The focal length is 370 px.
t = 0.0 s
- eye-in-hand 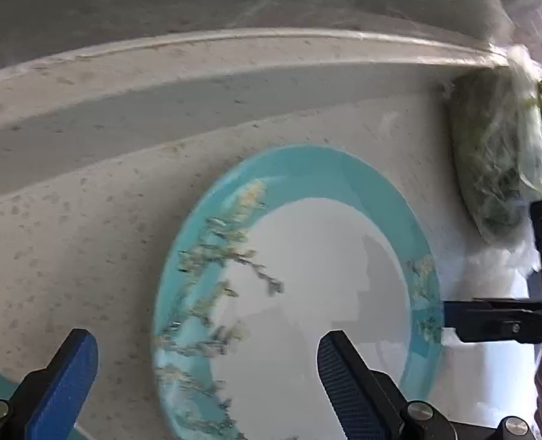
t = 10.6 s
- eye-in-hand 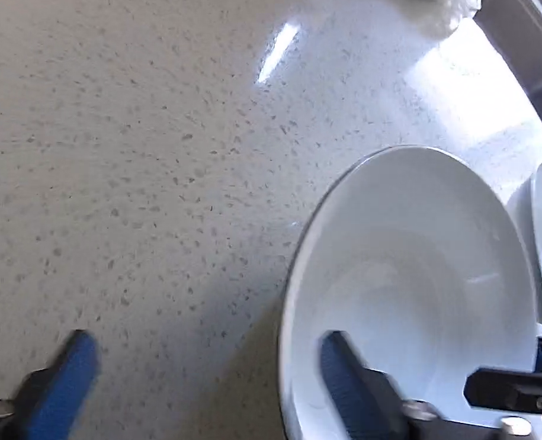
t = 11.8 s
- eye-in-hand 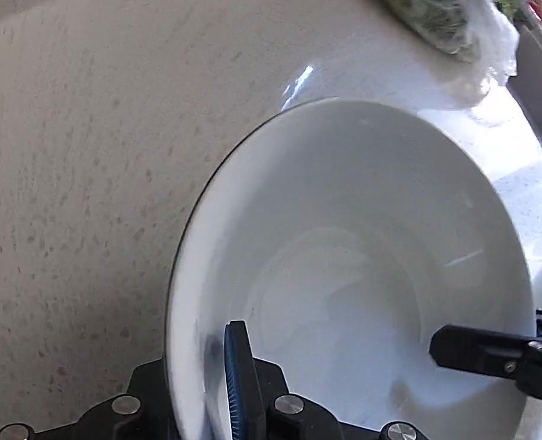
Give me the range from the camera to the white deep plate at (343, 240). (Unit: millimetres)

~161 millimetres.

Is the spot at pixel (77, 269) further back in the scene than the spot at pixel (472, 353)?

No.

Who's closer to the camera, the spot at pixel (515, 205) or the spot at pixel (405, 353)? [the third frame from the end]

The spot at pixel (405, 353).

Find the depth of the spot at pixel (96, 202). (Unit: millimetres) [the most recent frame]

~136 millimetres.

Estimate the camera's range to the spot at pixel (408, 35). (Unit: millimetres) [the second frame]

~302 millimetres.

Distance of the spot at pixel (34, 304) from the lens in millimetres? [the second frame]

~124 millimetres.

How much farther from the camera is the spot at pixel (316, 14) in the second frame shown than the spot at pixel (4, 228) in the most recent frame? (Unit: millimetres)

137 millimetres.

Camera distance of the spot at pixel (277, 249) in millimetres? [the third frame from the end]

~197 millimetres.

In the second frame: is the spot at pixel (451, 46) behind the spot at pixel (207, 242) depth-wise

Yes.

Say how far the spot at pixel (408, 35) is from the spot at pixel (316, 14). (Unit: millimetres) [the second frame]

~109 millimetres.

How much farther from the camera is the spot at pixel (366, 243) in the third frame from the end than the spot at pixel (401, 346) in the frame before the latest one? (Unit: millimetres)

52 millimetres.

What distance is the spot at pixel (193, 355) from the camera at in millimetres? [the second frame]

~147 millimetres.

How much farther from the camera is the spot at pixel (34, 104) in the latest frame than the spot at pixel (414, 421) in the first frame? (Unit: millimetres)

66 millimetres.

